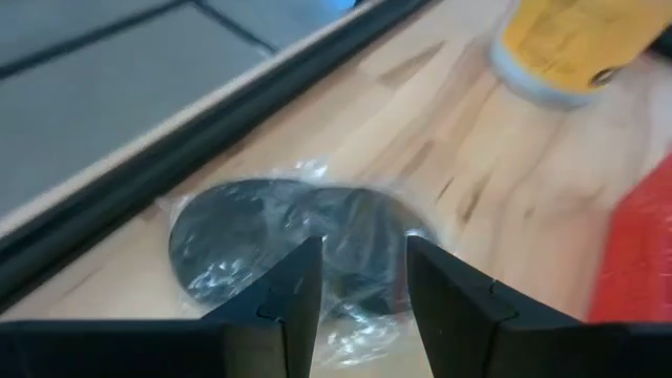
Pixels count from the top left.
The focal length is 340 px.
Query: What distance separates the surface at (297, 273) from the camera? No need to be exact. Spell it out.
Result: Eight centimetres.
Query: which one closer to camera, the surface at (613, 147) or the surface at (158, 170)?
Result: The surface at (158, 170).
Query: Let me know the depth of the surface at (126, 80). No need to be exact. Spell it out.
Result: One hundred thirty-four centimetres.
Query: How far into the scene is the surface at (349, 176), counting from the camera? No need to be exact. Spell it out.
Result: Twenty-two centimetres.
